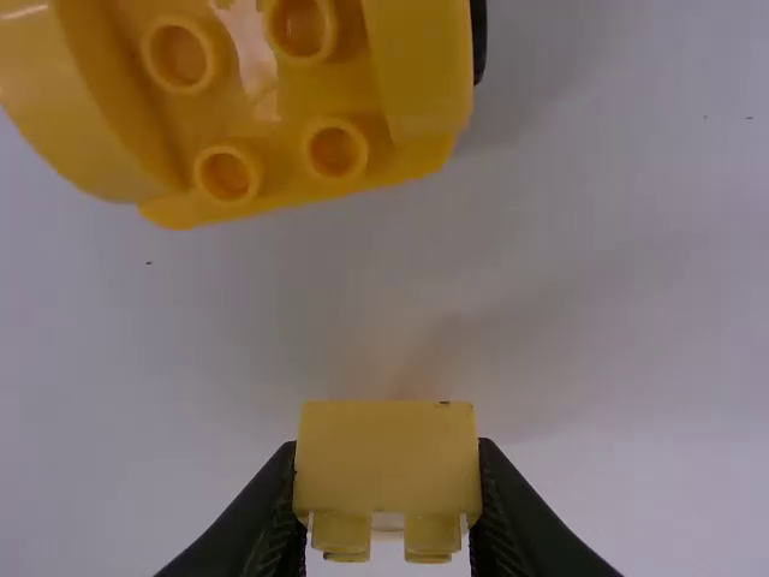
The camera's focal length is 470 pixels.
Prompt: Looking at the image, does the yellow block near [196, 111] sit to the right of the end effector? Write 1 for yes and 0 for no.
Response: 0

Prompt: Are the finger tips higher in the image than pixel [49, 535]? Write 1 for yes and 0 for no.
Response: 1

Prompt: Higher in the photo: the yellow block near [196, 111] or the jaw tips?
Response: the yellow block near [196, 111]

